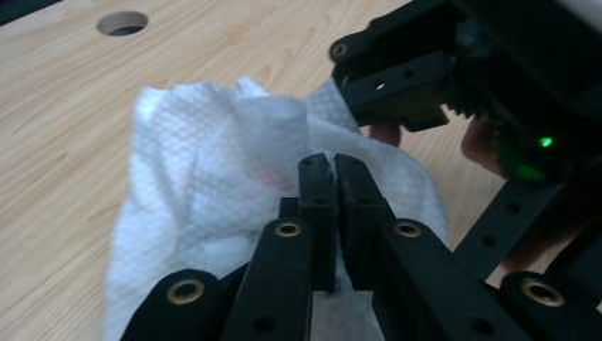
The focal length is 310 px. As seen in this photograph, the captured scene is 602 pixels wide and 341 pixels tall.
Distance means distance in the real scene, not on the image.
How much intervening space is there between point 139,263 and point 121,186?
106 mm

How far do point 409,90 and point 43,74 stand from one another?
1.024ft

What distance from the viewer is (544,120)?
0.257 feet

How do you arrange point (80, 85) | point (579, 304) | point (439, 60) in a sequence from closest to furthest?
point (579, 304)
point (439, 60)
point (80, 85)

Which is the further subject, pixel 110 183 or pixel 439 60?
pixel 110 183

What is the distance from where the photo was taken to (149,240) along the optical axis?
0.120 metres

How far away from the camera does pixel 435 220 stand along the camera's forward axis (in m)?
0.103

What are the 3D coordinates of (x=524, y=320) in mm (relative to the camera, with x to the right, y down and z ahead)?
(37, 25, 51)

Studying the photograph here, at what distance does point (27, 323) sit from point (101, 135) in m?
0.128

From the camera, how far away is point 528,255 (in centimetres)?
10.1

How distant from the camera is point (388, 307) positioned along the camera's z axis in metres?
0.067

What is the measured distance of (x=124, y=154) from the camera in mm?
221

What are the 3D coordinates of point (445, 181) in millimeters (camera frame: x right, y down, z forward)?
(105, 7, 224)

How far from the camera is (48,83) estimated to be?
26.1 centimetres

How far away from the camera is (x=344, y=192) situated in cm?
8.2

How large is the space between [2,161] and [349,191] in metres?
0.258

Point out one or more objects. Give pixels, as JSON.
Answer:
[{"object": "white wipe", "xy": [213, 164]}]
